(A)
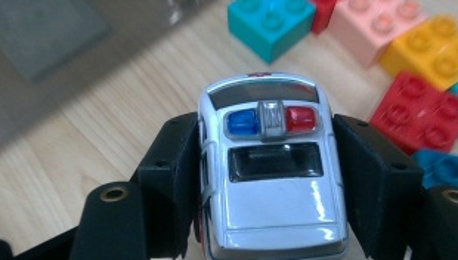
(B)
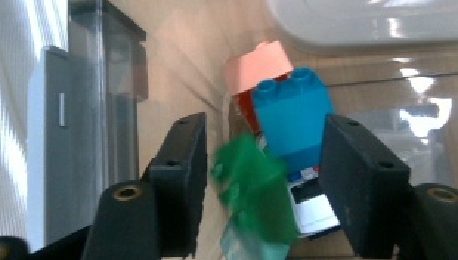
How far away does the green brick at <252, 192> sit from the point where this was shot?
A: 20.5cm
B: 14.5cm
B
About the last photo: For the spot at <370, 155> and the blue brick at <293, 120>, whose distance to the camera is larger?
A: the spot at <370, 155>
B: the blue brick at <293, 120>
B
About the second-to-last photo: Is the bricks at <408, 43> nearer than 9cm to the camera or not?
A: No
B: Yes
A
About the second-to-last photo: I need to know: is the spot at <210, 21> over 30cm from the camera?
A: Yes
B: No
B
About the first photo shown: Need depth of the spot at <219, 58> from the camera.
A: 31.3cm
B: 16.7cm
B
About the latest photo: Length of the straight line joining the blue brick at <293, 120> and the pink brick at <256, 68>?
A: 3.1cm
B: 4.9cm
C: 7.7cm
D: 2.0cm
A
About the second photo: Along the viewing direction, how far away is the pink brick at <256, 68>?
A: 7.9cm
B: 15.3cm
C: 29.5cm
B
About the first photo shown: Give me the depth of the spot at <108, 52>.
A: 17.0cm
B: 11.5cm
A
